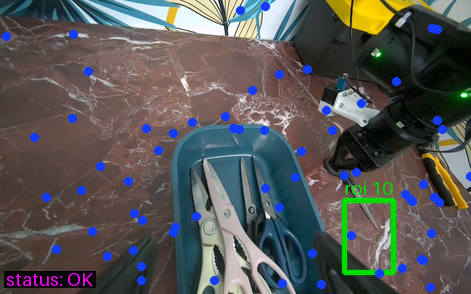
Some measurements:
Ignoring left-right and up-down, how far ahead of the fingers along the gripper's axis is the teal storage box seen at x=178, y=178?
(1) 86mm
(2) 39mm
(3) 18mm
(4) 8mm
(1)
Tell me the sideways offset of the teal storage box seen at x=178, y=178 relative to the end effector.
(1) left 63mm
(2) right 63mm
(1)
